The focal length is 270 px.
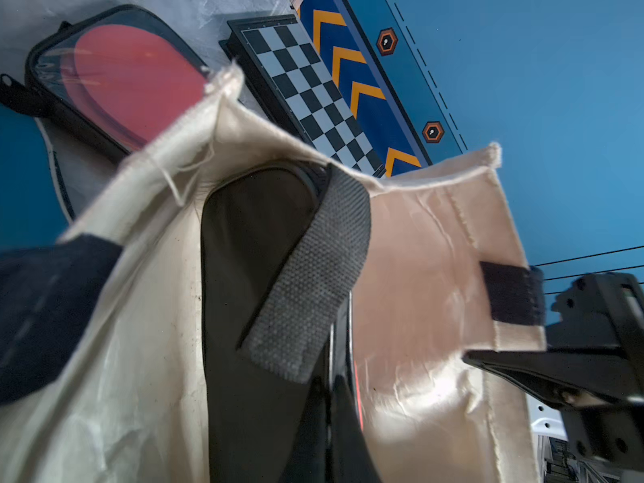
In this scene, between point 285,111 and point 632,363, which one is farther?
point 285,111

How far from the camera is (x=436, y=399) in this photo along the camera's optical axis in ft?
0.729

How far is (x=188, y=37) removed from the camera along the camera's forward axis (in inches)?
15.27

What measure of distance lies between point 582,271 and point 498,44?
1.494 feet

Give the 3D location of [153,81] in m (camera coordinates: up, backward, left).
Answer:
(0.172, -0.312, 0.191)

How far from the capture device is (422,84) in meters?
0.554

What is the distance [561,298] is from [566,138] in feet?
1.409

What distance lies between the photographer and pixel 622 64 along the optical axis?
39.2 centimetres

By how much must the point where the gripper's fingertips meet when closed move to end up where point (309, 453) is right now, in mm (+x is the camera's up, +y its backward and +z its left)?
(3, 33, 6)

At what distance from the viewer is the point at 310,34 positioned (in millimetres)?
640

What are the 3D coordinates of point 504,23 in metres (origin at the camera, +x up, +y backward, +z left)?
(0.346, -0.442, -0.310)

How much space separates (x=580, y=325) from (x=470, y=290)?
0.217 ft

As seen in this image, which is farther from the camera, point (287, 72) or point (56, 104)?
point (287, 72)

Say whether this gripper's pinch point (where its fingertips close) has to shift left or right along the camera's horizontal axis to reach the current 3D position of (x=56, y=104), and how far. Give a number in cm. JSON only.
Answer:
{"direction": "left", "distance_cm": 24.4}

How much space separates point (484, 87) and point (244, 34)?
1.425 feet

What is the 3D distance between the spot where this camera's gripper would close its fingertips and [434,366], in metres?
0.152

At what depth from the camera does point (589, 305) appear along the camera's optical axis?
0.580 ft

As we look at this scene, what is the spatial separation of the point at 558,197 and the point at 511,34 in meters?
0.294

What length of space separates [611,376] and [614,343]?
0.020 metres

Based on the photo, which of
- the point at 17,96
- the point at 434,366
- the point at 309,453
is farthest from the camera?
the point at 17,96

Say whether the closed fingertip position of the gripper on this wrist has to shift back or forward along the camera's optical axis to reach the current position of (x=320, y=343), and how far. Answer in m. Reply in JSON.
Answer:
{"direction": "back", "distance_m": 0.017}

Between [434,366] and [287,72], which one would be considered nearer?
[434,366]

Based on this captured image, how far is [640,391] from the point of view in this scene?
142mm

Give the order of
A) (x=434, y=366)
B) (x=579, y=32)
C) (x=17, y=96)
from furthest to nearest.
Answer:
1. (x=579, y=32)
2. (x=17, y=96)
3. (x=434, y=366)

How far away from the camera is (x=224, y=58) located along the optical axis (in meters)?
0.417

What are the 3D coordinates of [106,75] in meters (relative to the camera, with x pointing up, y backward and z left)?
(0.160, -0.282, 0.220)

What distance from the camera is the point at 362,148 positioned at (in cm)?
51.6
